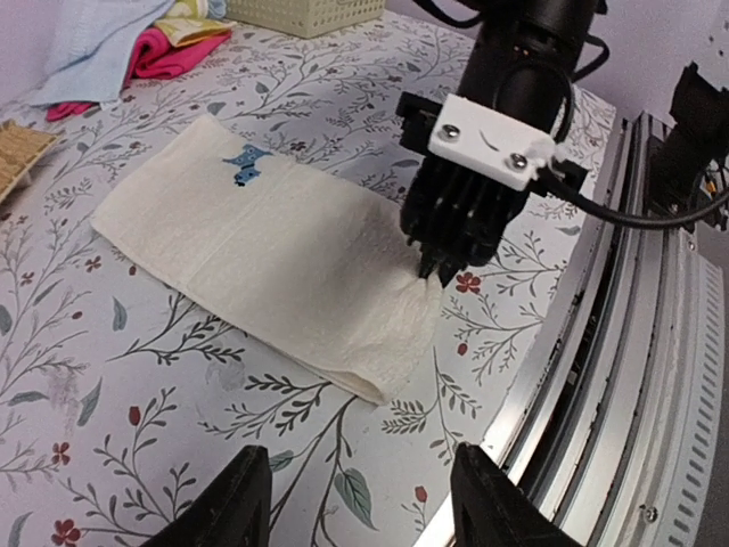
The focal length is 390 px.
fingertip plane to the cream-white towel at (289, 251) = 16.2 cm
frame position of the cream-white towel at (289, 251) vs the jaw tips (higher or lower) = Higher
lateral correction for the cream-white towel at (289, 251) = Left
